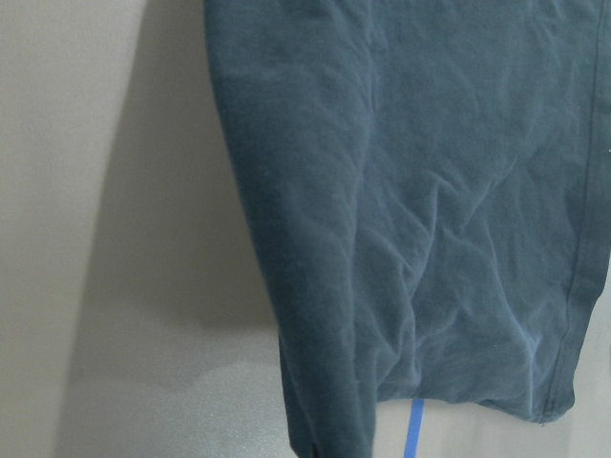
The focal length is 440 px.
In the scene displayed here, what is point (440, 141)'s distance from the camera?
257 millimetres

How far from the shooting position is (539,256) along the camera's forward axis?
0.32m

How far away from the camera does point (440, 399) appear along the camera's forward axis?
0.893ft

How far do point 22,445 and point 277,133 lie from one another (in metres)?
0.15

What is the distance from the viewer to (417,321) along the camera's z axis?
248 millimetres

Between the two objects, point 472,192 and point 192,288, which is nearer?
point 192,288

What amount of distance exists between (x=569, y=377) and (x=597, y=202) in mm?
138

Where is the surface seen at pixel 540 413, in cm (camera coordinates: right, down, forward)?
(17.7, 13.7, 33.4)

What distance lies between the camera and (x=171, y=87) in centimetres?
18.4

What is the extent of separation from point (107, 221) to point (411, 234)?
149mm

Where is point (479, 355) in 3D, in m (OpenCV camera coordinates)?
(0.108, 0.077, 0.277)

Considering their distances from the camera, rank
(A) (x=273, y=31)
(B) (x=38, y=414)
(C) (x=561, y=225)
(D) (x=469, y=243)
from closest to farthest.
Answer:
(B) (x=38, y=414) < (A) (x=273, y=31) < (D) (x=469, y=243) < (C) (x=561, y=225)

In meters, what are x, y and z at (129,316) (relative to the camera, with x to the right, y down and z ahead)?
(-0.070, 0.034, 0.177)

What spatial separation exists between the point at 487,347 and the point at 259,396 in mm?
153

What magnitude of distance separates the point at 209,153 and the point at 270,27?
0.06 m

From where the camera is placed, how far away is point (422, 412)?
26.9cm

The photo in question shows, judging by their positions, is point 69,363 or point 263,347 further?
point 263,347

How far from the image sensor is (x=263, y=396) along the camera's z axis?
0.689 feet

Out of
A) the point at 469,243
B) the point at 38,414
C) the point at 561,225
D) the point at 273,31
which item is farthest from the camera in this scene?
the point at 561,225

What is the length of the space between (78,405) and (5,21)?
14.1 centimetres

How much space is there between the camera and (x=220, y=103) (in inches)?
7.04

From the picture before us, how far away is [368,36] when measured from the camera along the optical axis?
0.736 feet
